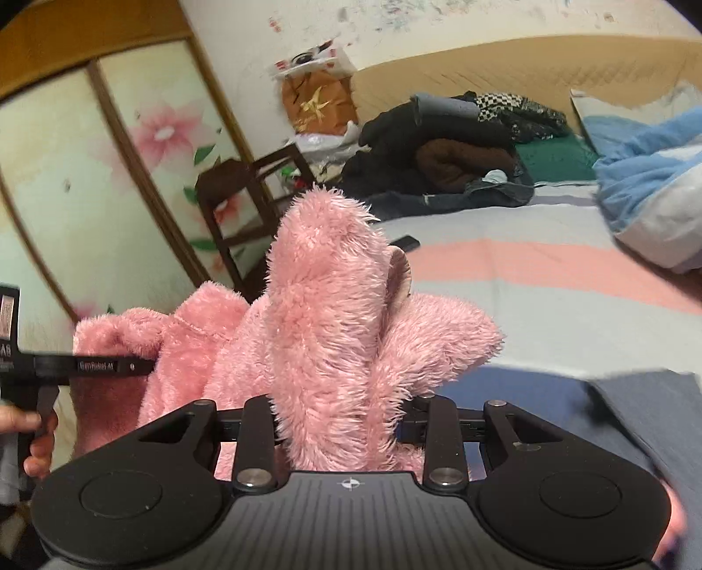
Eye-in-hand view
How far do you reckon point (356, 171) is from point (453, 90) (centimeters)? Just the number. 68.7
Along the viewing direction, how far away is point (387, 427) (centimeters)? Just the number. 9.3
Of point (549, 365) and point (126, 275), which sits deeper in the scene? point (126, 275)
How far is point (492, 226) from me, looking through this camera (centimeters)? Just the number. 70.4
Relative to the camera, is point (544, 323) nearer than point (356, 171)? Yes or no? Yes
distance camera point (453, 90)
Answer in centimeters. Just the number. 113.0
